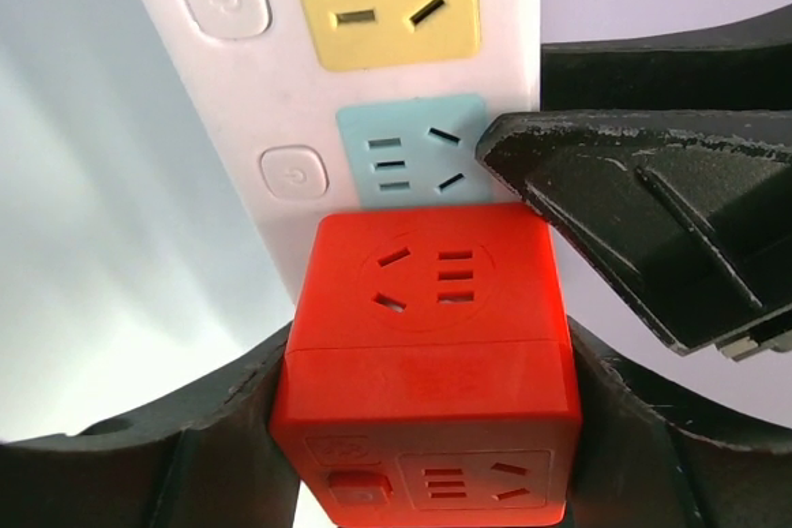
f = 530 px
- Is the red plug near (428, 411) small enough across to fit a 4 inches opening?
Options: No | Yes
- Yes
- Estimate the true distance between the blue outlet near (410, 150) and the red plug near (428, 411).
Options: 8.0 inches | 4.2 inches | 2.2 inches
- 2.2 inches
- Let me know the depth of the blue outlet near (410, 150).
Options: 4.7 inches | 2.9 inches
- 4.7 inches
